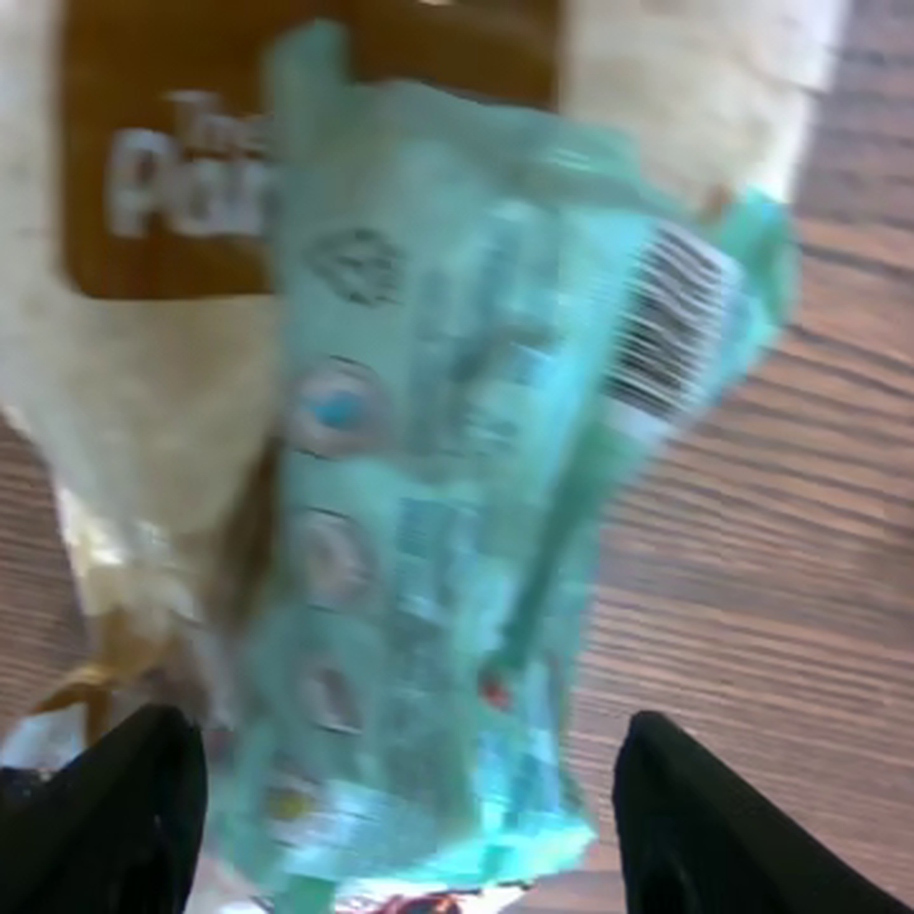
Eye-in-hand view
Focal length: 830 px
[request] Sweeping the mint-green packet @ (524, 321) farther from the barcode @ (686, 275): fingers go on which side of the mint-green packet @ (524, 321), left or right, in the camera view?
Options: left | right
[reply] right
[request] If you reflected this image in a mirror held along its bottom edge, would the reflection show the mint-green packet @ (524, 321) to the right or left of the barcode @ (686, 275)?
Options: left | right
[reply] left
